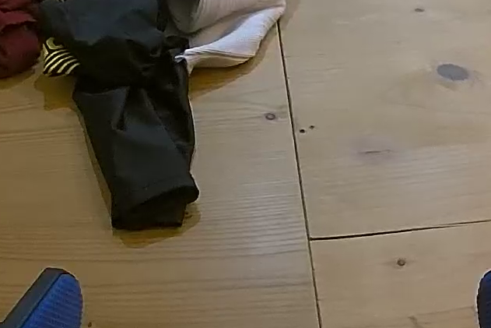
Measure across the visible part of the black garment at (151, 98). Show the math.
Actual size ≈ 9.1 cm
Edges: (85, 122), (188, 85)
Size in the image = sqrt((188 - 85)^2 + (122 - 85)^2) = 109 px
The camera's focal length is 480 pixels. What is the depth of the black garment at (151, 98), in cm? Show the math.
Distance from the camera = focal length * actual size / size in the image = 480 * 9.1 / 109 = 40.1 cm
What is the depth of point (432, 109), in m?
0.387
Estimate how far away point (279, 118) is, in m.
0.383
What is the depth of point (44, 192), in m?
0.330
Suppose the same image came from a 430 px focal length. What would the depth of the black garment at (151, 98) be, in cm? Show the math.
Distance from the camera = focal length * actual size / size in the image = 430 * 9.1 / 109 = 35.9 cm
